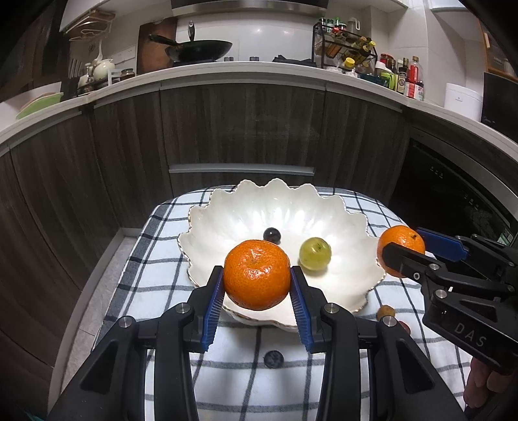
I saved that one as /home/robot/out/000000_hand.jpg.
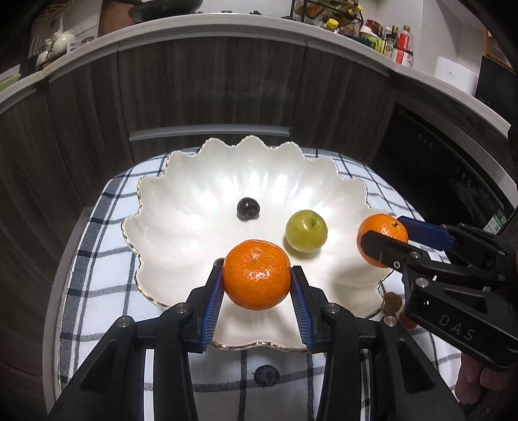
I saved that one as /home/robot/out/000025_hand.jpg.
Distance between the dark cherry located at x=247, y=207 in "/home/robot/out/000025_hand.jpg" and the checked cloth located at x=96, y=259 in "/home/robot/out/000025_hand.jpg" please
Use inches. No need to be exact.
Around 8in.
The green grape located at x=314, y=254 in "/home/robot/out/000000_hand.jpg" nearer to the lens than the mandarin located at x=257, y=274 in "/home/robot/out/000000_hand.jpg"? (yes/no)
No.
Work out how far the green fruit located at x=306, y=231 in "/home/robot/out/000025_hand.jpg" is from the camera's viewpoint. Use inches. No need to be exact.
Close to 8in.
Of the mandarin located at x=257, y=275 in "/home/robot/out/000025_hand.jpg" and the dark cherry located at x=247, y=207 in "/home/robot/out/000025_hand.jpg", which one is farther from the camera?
The dark cherry is the farther one.
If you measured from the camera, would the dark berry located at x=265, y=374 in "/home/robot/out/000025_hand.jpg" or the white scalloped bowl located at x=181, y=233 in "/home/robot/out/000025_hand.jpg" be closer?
The nearer one is the dark berry.
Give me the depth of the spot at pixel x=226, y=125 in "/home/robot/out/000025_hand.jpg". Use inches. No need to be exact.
24in or so.
